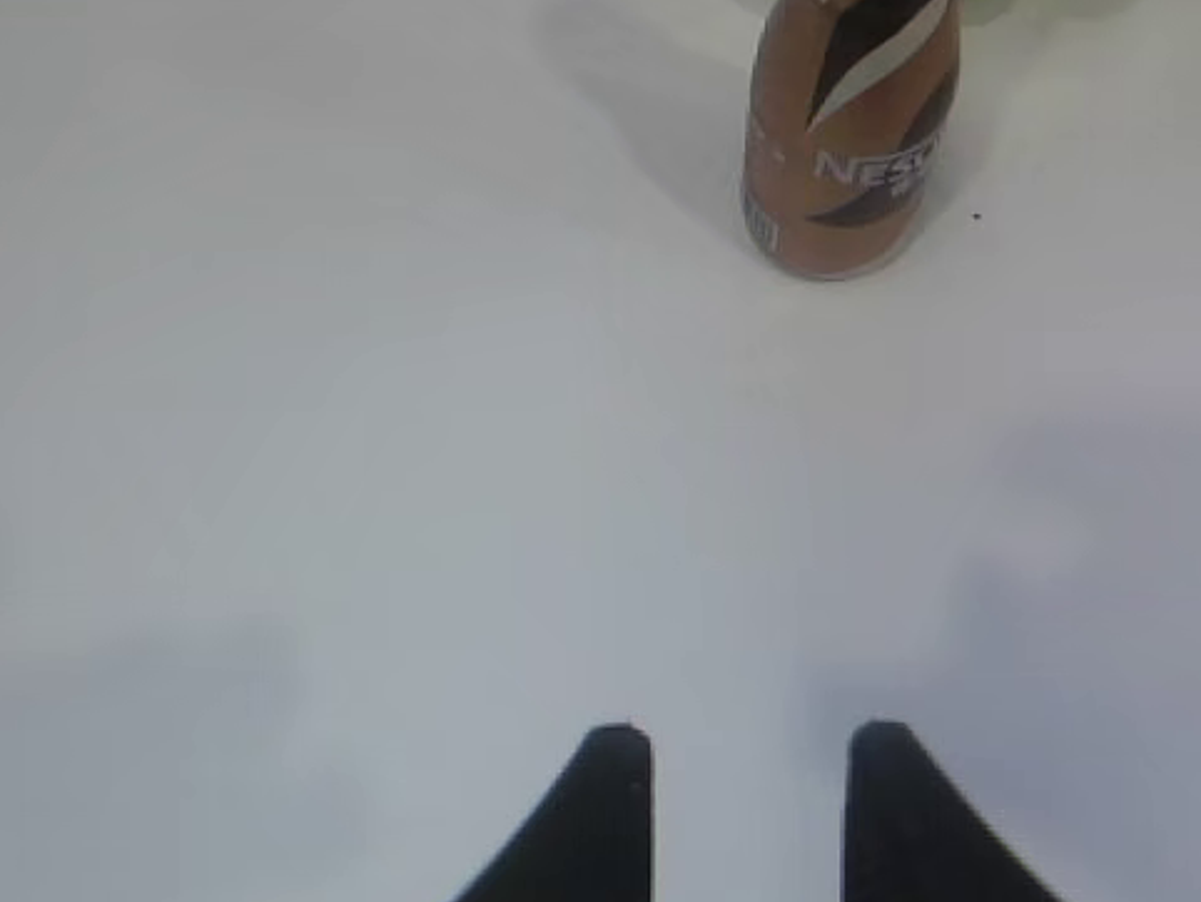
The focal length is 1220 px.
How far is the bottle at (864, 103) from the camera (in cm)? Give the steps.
Real size ≈ 5.5 cm
Endpoints: (751, 90), (947, 114)
Apparent size = √((947 − 751)² + (114 − 90)²) = 197 px
Distance = focal length × real size / apparent size = 1220 × 5.5 / 197 = 34.1 cm
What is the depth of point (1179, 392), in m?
0.394
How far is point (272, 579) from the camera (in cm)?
35.5
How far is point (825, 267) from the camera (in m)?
0.393
